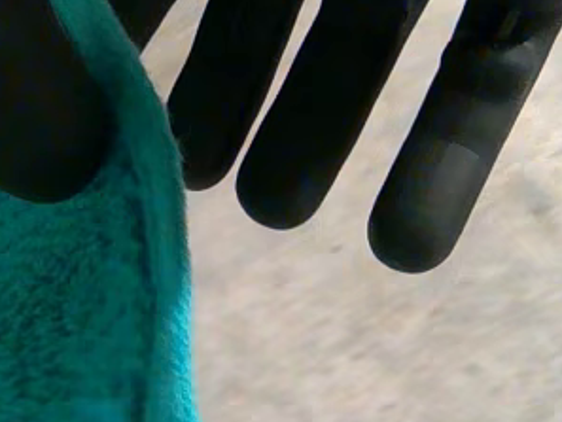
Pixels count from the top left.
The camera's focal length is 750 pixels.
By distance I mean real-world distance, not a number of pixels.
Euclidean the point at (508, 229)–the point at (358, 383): 18.4 cm
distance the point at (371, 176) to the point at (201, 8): 22.3 cm
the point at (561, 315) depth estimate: 65.6 cm
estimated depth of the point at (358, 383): 66.7 cm
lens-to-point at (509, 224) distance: 66.5 cm
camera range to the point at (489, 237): 66.6 cm
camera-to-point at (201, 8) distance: 70.4 cm
